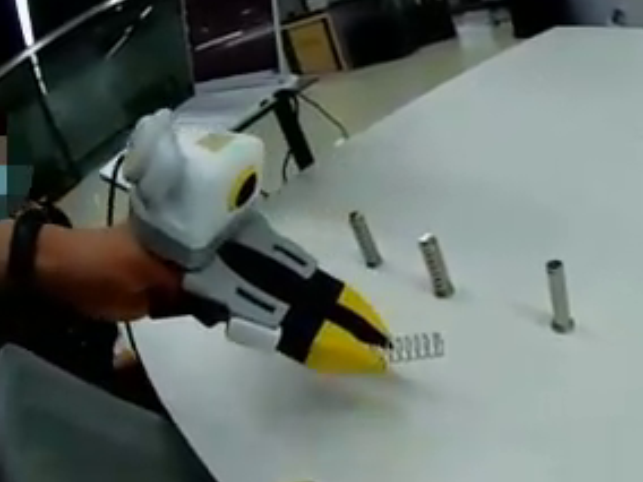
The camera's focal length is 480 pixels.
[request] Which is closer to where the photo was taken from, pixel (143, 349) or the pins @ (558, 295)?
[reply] The pins @ (558, 295)
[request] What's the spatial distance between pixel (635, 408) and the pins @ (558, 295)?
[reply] ~9.2 centimeters
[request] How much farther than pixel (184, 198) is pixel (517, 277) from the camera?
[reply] ~11.2 centimeters
